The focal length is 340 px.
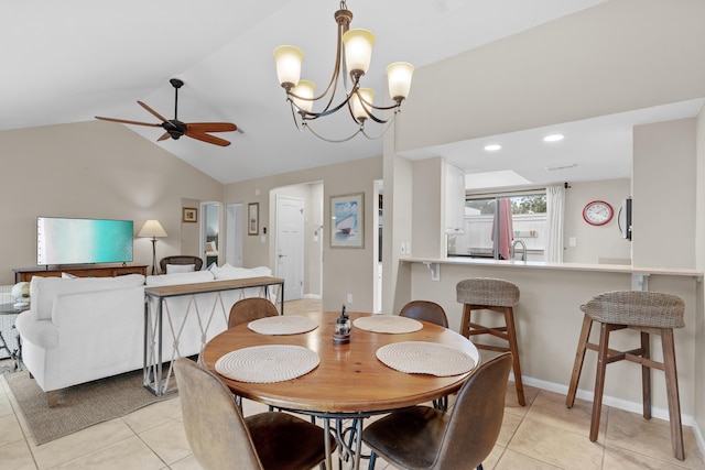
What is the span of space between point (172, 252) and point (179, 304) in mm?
4030

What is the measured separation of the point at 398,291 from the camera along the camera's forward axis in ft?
10.2

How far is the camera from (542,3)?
2213 mm

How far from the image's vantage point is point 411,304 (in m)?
2.16

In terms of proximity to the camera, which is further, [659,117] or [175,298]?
[175,298]

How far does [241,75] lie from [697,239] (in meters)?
4.11

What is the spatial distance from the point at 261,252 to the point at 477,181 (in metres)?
3.92

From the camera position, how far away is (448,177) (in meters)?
3.28

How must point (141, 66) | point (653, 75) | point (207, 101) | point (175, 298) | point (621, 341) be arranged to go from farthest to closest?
point (207, 101), point (141, 66), point (175, 298), point (621, 341), point (653, 75)

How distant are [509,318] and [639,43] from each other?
1879 millimetres

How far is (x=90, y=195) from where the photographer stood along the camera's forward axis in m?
5.45

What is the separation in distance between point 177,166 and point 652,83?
22.2 ft

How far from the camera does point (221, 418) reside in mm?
968

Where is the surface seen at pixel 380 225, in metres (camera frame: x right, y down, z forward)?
(0.41, -0.15, 5.01)

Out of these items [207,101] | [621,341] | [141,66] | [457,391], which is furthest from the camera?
[207,101]

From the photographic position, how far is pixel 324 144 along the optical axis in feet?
15.4

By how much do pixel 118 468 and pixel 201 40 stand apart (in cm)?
325

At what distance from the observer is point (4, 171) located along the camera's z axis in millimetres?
4668

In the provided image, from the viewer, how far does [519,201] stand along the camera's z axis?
17.9ft

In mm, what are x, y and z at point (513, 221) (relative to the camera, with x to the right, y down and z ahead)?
(2601, -213, 5508)

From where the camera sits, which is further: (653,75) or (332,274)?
(332,274)

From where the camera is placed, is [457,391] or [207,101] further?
[207,101]

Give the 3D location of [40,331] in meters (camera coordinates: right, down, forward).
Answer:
(-2.10, 0.65, 2.29)
